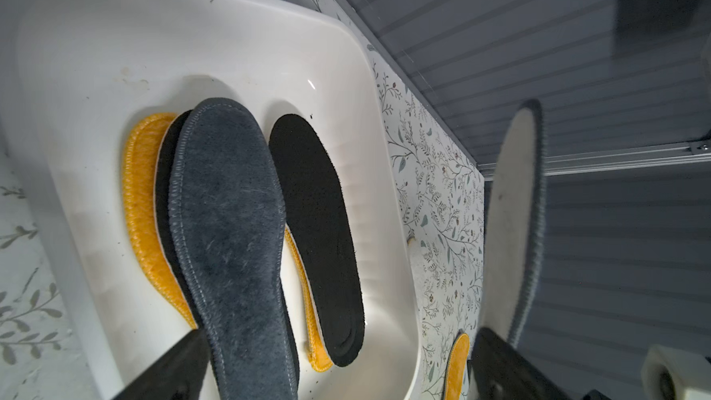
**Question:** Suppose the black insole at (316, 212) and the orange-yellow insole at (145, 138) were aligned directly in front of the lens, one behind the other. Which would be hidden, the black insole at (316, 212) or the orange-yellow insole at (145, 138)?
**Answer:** The black insole

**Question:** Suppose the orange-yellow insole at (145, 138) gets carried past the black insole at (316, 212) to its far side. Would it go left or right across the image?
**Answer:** Right

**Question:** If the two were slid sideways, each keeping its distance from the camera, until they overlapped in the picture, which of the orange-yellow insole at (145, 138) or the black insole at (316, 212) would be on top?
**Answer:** The orange-yellow insole

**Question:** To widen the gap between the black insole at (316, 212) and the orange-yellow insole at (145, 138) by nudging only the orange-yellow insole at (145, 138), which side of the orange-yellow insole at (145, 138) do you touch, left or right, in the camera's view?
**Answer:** Right

